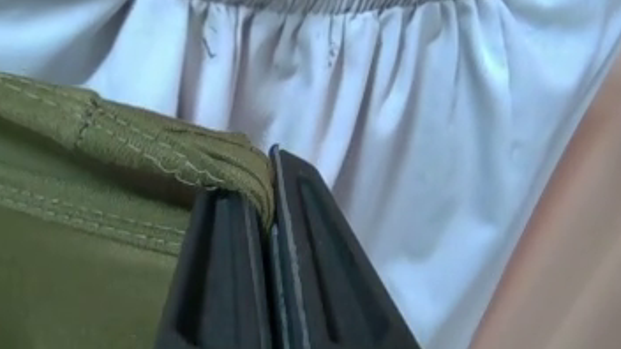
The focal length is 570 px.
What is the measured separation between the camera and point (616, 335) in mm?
666

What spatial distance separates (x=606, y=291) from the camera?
644mm

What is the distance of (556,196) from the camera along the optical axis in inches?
24.20

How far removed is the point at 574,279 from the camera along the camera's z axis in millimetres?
647

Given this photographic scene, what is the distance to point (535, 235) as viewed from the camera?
641mm

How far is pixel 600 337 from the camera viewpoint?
672 mm
